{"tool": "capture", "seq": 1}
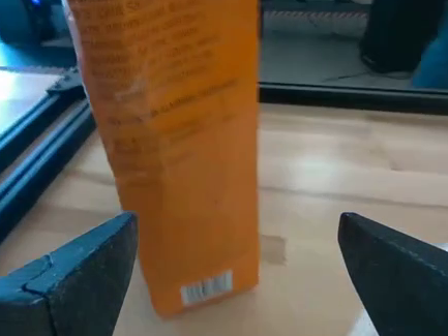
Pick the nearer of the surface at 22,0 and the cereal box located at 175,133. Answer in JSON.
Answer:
{"result": "cereal box located at 175,133"}
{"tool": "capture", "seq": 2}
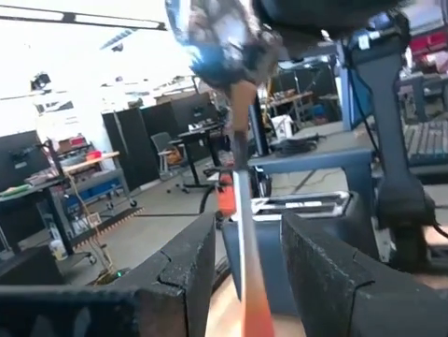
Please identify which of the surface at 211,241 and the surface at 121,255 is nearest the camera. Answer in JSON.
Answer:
{"result": "surface at 211,241"}
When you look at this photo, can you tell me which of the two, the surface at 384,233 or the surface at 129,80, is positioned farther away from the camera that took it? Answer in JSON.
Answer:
{"result": "surface at 129,80"}
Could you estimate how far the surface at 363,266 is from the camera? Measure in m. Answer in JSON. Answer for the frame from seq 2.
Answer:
{"result_m": 0.066}
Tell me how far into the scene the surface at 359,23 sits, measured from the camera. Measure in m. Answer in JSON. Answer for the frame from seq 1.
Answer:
{"result_m": 2.946}
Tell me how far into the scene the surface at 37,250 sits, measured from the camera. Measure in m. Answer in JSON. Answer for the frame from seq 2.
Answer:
{"result_m": 2.331}
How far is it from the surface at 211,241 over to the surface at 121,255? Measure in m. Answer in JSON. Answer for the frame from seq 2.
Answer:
{"result_m": 3.480}
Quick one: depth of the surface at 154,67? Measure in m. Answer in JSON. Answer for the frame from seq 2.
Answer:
{"result_m": 5.654}
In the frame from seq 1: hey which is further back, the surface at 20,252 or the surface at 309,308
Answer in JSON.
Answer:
{"result": "surface at 20,252"}
